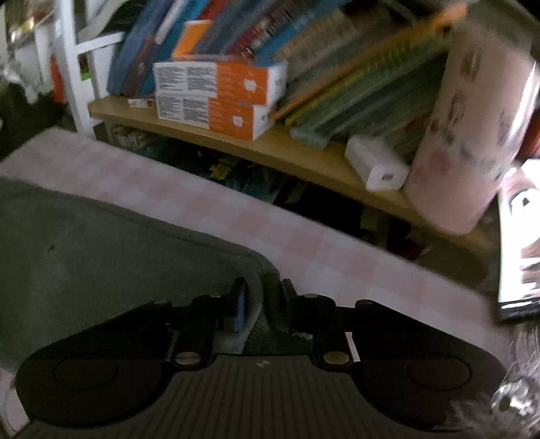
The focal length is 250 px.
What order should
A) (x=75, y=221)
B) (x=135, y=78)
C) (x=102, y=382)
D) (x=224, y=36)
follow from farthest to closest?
1. (x=135, y=78)
2. (x=224, y=36)
3. (x=75, y=221)
4. (x=102, y=382)

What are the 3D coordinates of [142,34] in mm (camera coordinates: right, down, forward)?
(-186, -298, 278)

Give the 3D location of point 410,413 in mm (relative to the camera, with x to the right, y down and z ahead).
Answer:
(30, 38, 32)

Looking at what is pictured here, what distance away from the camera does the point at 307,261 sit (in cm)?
20.2

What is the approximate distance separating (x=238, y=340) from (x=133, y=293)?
7.7cm

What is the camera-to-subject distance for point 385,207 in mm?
210

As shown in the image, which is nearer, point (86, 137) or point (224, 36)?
point (224, 36)

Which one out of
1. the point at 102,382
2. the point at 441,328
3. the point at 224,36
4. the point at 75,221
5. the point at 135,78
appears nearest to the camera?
the point at 102,382

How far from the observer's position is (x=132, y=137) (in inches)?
15.26

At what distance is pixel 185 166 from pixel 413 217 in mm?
309

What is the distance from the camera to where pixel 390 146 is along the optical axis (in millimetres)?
219

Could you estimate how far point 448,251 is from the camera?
0.254 m

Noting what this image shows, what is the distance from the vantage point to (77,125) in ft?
1.180

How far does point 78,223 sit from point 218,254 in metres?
0.136

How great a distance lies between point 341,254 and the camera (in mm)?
208

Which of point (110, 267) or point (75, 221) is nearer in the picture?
point (110, 267)

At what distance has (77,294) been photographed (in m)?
0.143

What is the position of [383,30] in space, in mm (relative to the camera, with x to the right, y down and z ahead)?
(117, -184, 164)

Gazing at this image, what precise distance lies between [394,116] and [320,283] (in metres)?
0.179

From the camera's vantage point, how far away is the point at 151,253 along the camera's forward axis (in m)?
0.167

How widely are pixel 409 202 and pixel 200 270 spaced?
0.604 feet

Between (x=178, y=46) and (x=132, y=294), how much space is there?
0.935 feet

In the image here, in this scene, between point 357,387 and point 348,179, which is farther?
point 348,179
